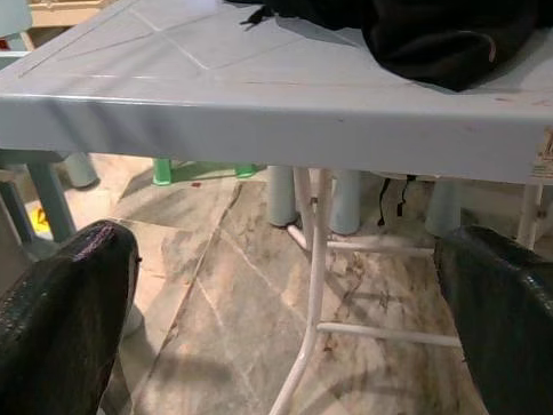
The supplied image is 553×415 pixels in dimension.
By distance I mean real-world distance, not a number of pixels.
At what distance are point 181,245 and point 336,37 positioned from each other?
94.0cm

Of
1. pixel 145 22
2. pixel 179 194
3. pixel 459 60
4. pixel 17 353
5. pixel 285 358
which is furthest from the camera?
pixel 179 194

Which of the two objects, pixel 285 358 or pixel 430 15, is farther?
pixel 285 358

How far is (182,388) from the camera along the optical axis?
3.018ft

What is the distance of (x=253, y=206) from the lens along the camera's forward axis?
1331mm

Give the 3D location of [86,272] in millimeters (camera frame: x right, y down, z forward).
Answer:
(-32, 11, 74)

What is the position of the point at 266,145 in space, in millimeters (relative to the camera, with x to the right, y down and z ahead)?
(-7, -40, 304)

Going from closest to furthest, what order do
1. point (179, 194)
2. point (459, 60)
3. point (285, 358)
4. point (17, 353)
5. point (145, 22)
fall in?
1. point (17, 353)
2. point (459, 60)
3. point (145, 22)
4. point (285, 358)
5. point (179, 194)

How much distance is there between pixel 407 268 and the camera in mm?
1115

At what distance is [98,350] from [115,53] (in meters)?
0.347

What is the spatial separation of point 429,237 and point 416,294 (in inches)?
7.05

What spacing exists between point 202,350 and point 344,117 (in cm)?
81.0

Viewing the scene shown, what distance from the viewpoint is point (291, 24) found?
1.333 feet

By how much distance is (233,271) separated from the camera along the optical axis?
1148 millimetres

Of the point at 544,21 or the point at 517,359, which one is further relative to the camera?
the point at 544,21

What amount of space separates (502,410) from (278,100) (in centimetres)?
24.2

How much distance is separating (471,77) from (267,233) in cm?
97.2

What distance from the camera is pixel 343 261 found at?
114.8 centimetres

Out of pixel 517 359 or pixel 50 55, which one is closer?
pixel 517 359

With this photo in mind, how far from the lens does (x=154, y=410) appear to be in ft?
2.911

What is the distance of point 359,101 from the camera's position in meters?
0.290

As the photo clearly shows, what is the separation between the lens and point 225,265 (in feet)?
3.816

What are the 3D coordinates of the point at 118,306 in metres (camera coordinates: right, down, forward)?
(-0.032, 0.020, 0.090)
